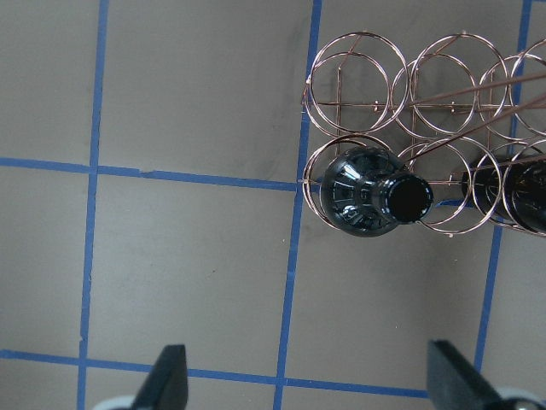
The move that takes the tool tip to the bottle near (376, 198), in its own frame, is 4.7cm right, 5.6cm up and 7.6cm forward.
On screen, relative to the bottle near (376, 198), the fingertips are lower.
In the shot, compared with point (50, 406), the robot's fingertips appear higher.
